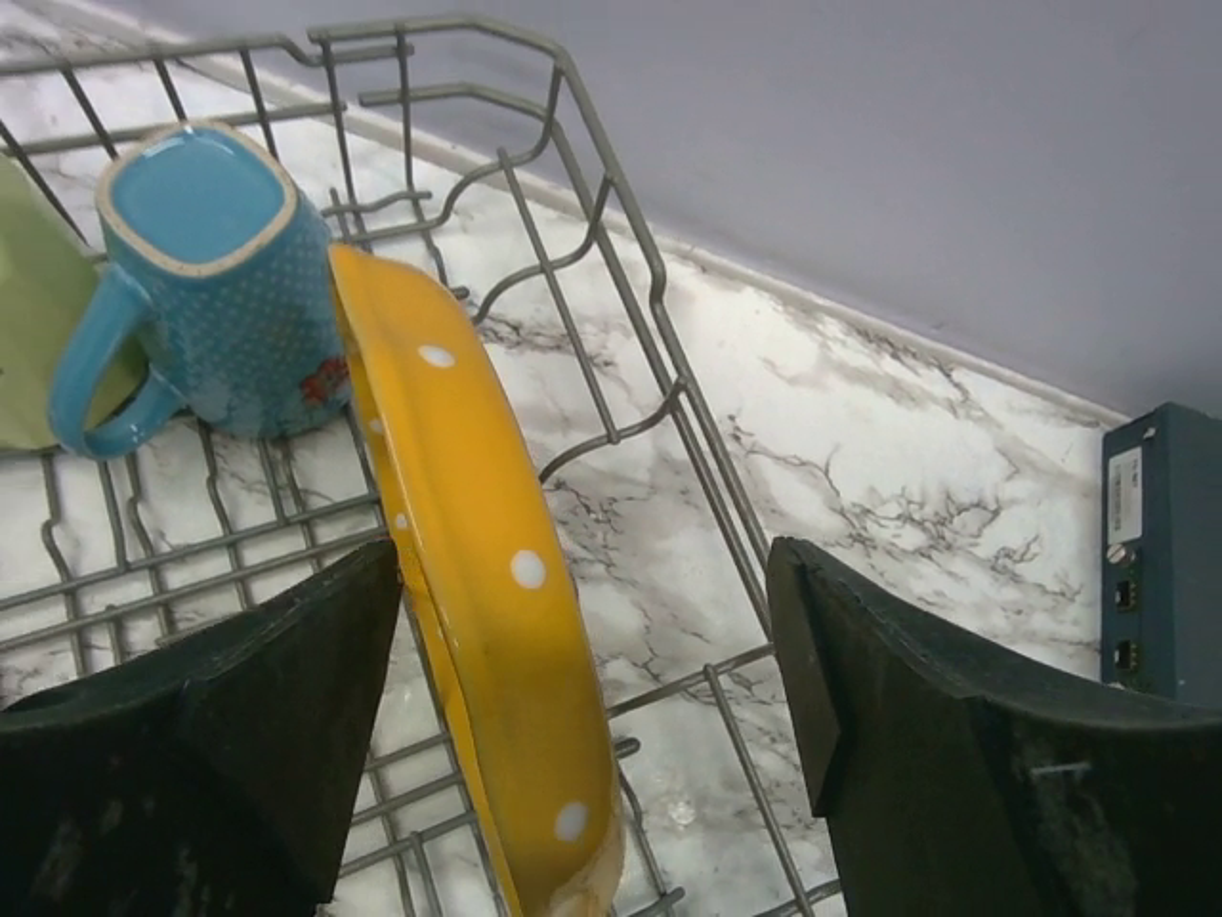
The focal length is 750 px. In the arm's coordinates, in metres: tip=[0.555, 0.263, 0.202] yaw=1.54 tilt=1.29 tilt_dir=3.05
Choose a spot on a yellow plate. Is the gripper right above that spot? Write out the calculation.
Yellow plate: at (485, 577)
Going straight down, the gripper lands at: (524, 679)
Gap right in the image ~ -0.020 m
Gap up in the image ~ -0.010 m (measured parallel to the ground, though from here the point appears above the landing spot)
Image right, in the arm's axes = (cos(yaw), sin(yaw)) = (cos(1.54), sin(1.54)) = (0.031, 1.000)
Image up, in the arm's axes = (-sin(yaw), cos(yaw)) = (-1.000, 0.031)
Move = gap right * image right + gap up * image up = -0.020 * (0.031, 1.000) + (-0.010) * (-1.000, 0.031) = (0.009, -0.020) m
Goal = tip + move = (0.555, 0.263) + (0.009, -0.020) = (0.564, 0.243) m
Length of the move = sqrt(0.009**2 + (-0.020)**2) = 0.022 m
Lined up (within 0.02 m)? 0.022 >= 0.02, so no
